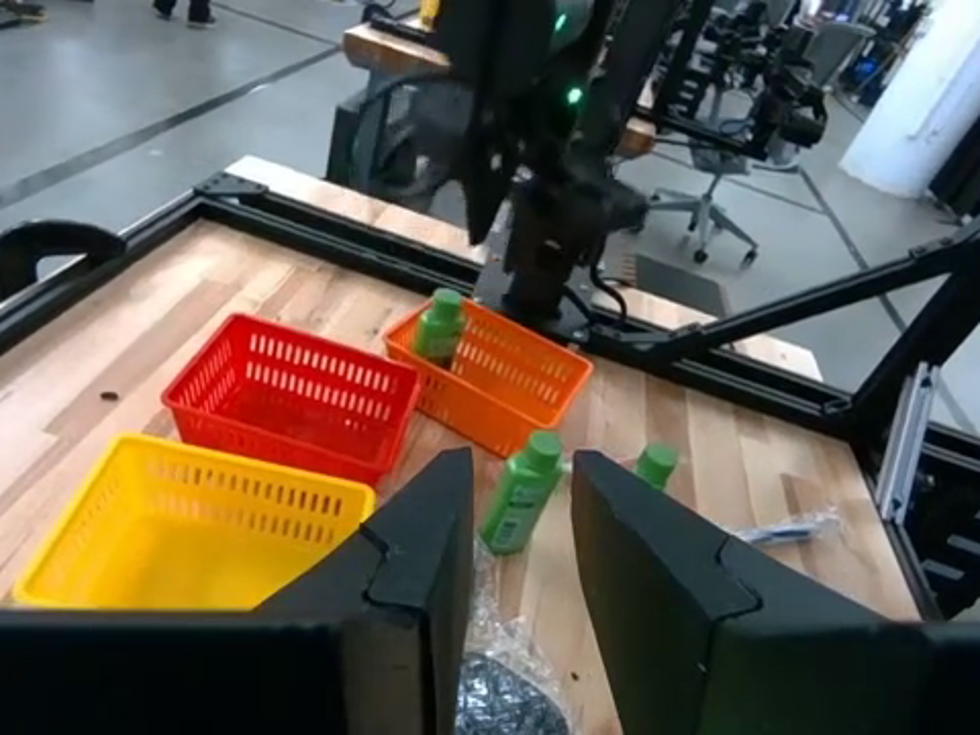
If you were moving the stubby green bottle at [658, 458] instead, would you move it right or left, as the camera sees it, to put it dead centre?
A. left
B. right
A. left
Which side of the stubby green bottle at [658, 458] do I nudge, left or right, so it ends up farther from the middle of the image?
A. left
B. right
A. left
